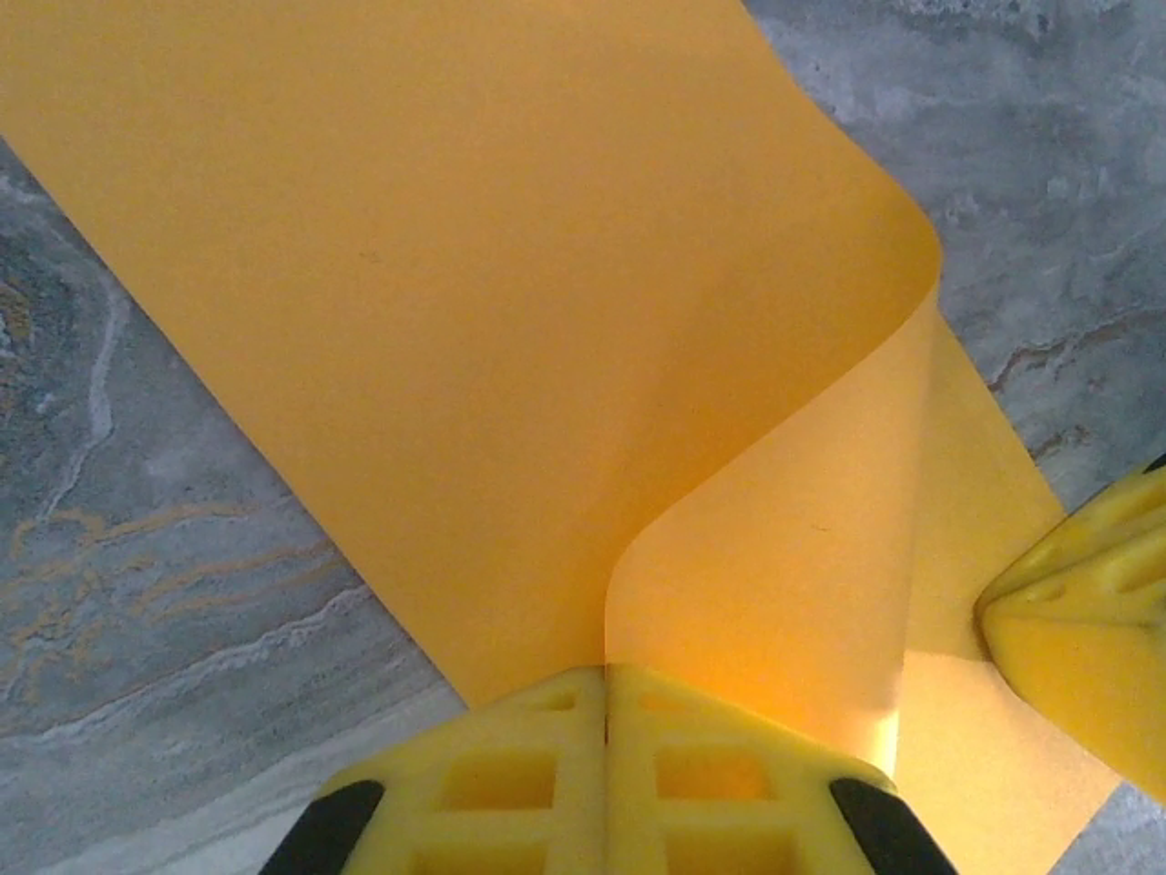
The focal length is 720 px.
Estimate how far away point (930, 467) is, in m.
0.115
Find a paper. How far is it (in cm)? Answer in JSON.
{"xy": [543, 287], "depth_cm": 9.8}
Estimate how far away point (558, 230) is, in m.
0.099
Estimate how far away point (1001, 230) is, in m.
0.126
